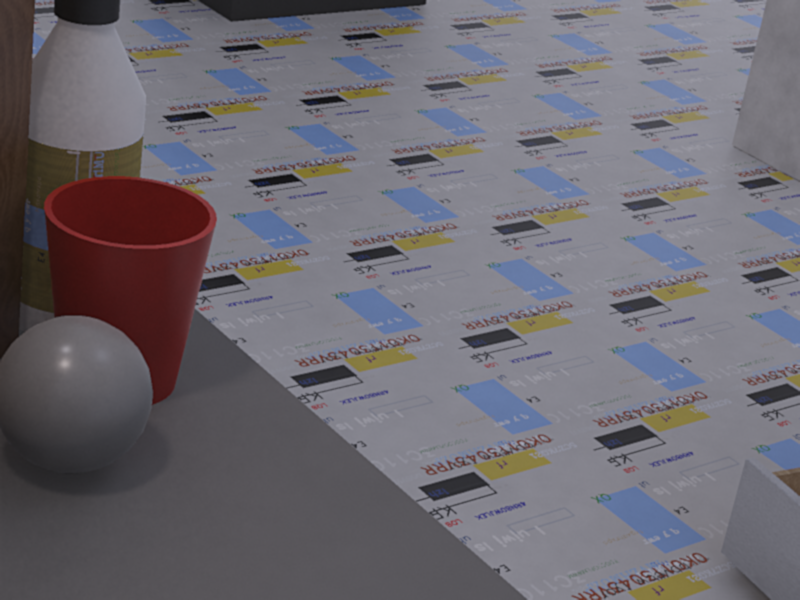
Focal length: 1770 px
Can you tell me which is farther away, the cup at (131, 274) or the spot at pixel (589, 181)? Answer in a sentence.
Answer: Seen from the camera, of the cup at (131, 274) and the spot at pixel (589, 181) the further one is the spot at pixel (589, 181).
Say how far the ball at (73, 394) is from the cup at (131, 274). (Unit: inches) Answer in a sentence.
Answer: The 3D distance between the ball at (73, 394) and the cup at (131, 274) comes to 2.8 inches.
Depth check: is the spot at pixel (140, 203) in front of the ball at (73, 394) from the camera's point of view? Answer yes or no.
Answer: No
How far from the spot at pixel (361, 28) is the spot at pixel (183, 217) in inches? Answer in a sentence.
Answer: distance from the spot at pixel (183, 217) to the spot at pixel (361, 28) is roughly 107.7 inches
Tell me the distance from the viewpoint to the spot at pixel (452, 209). (Unit: inches) Answer in a sentence.
Answer: The z-distance from the camera to the spot at pixel (452, 209) is 109.2 inches.
Going by depth from the camera, is the spot at pixel (183, 217) the nearer one relative to the spot at pixel (448, 185)? Answer yes or no.
Answer: Yes
Length of the straight line joining the spot at pixel (6, 280) and the spot at pixel (140, 203) in inches? Answer in a sentence.
Answer: The actual distance between the spot at pixel (6, 280) and the spot at pixel (140, 203) is close to 2.8 inches.
Which object has the greater depth, the spot at pixel (6, 280) or the spot at pixel (361, 28)? Answer in a sentence.
Answer: Comparing the spot at pixel (361, 28) and the spot at pixel (6, 280), the more distant object is the spot at pixel (361, 28).
